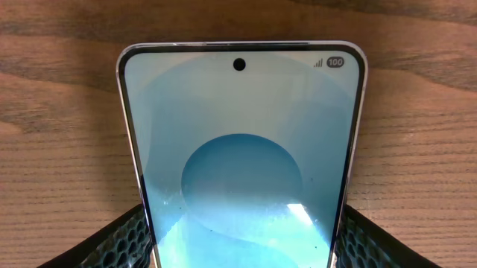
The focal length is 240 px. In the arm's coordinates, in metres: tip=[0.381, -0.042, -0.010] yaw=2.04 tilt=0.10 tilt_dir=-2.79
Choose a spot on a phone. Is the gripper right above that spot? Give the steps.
Phone: pixel (242, 108)
Going straight down, the gripper lands at: (237, 220)
Error right in the picture ≈ 0.002 m
Error up in the picture ≈ 0.047 m
Picture right, in the arm's axes = (cos(yaw), sin(yaw)) = (cos(2.04), sin(2.04)) = (-0.452, 0.892)
Picture up, in the arm's axes = (-sin(yaw), cos(yaw)) = (-0.892, -0.452)
Move = error right × picture right + error up × picture up = 0.002 × (-0.452, 0.892) + 0.047 × (-0.892, -0.452) = (-0.043, -0.019) m
Goal = tip + move = (0.381, -0.042) + (-0.043, -0.019) = (0.338, -0.061) m
Length of the move = √((-0.043)² + (-0.019)²) = 0.047 m
Lined up (within 0.02 m)? 0.047 ≥ 0.02, so no
